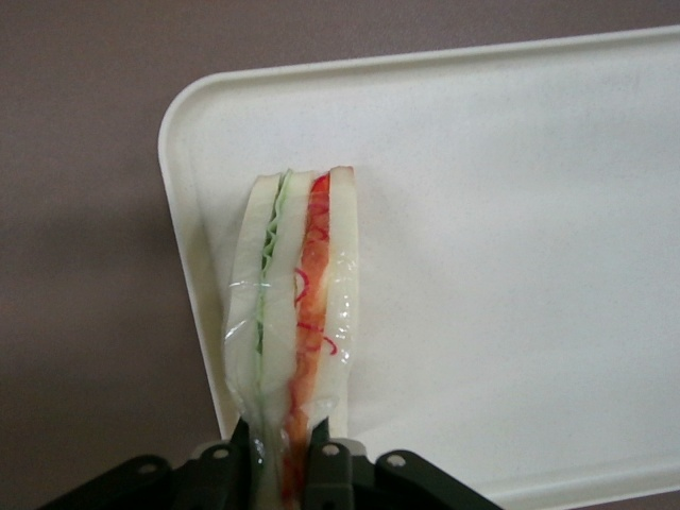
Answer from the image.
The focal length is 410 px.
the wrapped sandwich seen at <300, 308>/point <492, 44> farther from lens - point <492, 44>
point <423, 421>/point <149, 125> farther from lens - point <423, 421>
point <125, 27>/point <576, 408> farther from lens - point <576, 408>
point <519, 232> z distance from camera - 22.1 cm
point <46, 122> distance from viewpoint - 19.1 cm
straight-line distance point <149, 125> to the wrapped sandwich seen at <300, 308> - 12.9 cm
